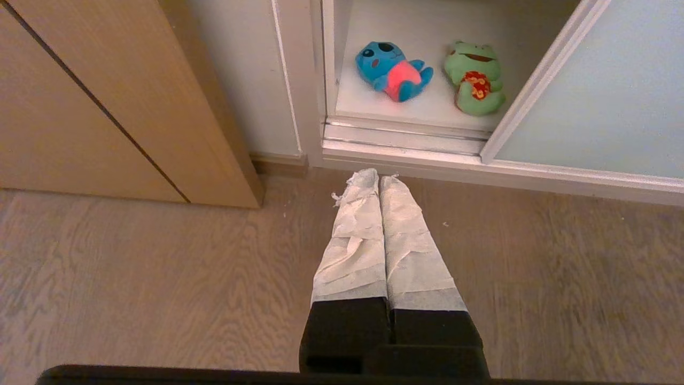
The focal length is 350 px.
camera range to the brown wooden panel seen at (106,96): 0.45 meters.
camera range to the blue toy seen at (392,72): 0.78 meters.
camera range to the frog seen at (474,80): 0.78 meters.
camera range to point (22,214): 0.78 meters.
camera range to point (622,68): 0.51 meters.
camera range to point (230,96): 0.61 meters.
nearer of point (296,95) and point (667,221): Point (296,95).
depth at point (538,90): 0.57 meters.
